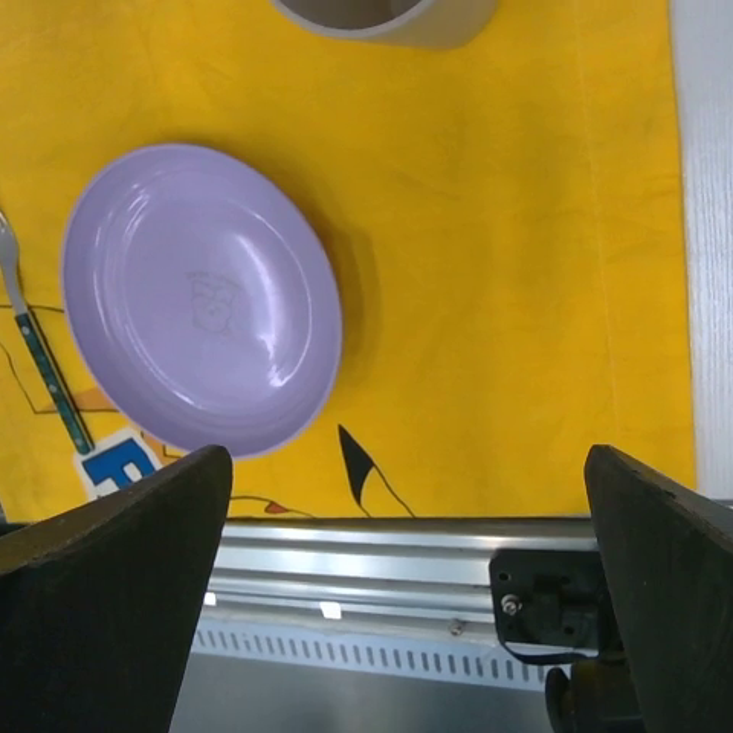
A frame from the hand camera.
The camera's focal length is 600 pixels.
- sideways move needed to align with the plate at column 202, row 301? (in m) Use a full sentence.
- Measured left/right from the fingertips, the plate at column 202, row 301 sits 0.140 metres to the left.
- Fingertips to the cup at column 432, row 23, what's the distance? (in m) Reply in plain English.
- Straight-line range from the fingertips to the cup at column 432, row 23: 0.169 metres.
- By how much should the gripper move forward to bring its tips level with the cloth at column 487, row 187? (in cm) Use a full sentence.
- Moving straight along its axis, the tool tip reaches the level of the cloth at column 487, row 187 after 20.5 centimetres.
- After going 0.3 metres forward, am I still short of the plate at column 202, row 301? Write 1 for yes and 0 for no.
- 0
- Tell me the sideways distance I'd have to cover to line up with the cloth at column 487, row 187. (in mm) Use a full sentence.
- Measured sideways from the fingers, the position of the cloth at column 487, row 187 is 41 millimetres to the right.
